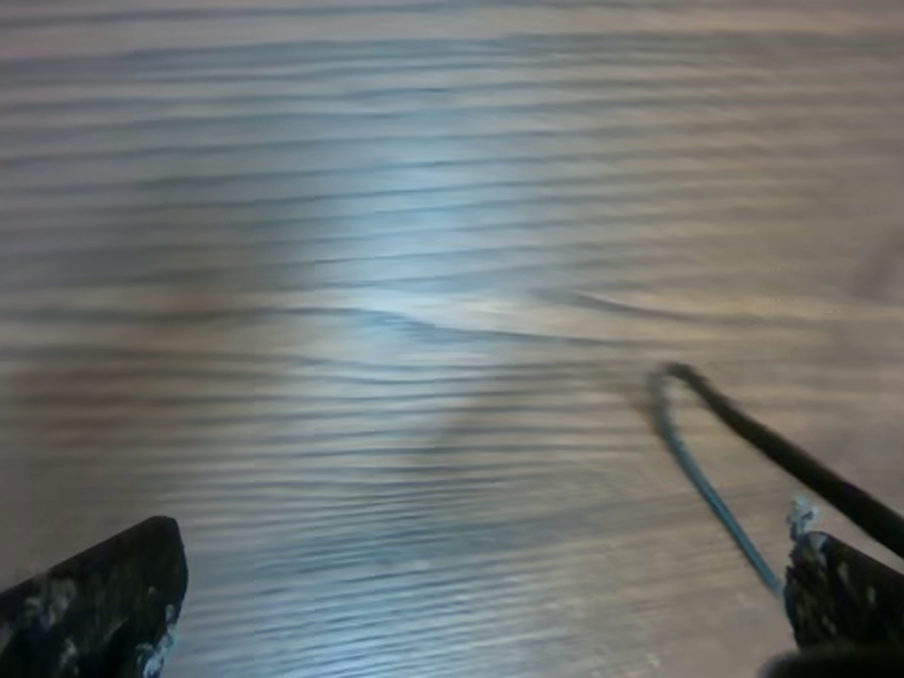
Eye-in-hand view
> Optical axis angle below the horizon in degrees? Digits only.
74
